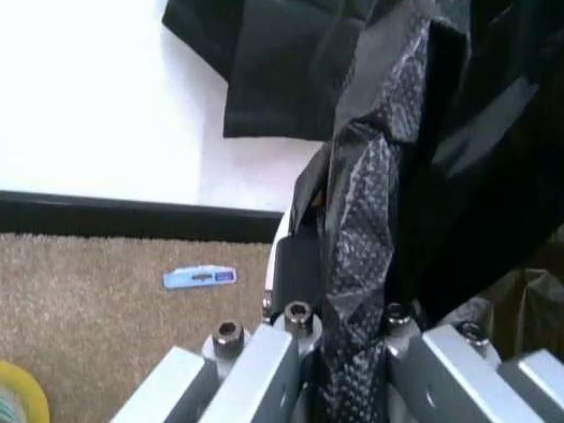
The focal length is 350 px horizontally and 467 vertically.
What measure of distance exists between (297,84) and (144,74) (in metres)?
0.173

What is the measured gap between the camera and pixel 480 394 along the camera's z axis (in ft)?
0.218

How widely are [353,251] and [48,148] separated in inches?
17.07

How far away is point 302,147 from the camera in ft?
1.776

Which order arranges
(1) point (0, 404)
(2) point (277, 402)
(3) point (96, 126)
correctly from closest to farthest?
(2) point (277, 402), (1) point (0, 404), (3) point (96, 126)

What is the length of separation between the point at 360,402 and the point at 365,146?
4.9 centimetres

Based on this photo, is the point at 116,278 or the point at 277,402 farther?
the point at 116,278

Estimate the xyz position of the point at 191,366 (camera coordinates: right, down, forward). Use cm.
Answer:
(-2.1, 2.7, 8.0)

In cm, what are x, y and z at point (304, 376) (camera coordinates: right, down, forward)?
(0.6, 3.3, 9.2)

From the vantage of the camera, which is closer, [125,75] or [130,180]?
[125,75]

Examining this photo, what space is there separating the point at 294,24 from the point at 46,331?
0.372 m

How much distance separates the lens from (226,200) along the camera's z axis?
1.805 feet

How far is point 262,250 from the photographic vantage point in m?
0.600

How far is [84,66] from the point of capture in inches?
14.68

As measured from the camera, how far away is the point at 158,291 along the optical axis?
1.586 ft

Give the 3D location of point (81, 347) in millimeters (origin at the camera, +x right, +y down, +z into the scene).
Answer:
(-234, 119, 409)

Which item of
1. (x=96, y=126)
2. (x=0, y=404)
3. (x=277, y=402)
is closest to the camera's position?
(x=277, y=402)

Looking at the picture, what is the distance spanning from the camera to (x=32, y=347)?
0.388 m

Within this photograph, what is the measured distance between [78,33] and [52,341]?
9.99 inches

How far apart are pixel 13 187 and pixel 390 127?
1.575ft

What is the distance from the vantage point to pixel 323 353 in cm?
9.1

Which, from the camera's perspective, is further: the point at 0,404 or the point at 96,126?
the point at 96,126

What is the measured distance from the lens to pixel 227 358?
93 mm
